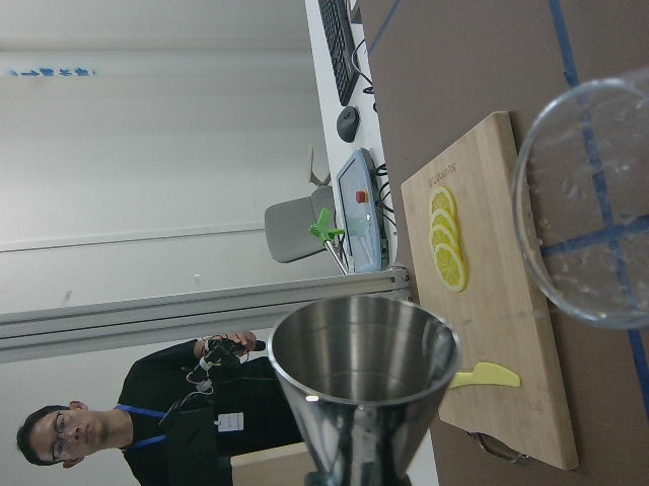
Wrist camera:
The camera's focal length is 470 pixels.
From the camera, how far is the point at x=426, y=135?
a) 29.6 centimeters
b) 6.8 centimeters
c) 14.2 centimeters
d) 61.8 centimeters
d
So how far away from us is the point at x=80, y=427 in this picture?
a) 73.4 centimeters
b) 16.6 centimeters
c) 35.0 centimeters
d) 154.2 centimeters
d
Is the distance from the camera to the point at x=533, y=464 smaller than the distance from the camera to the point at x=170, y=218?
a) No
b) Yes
b
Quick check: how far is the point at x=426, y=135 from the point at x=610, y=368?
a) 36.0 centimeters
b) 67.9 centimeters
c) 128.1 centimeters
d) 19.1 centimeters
a
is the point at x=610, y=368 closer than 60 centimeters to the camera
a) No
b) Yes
b
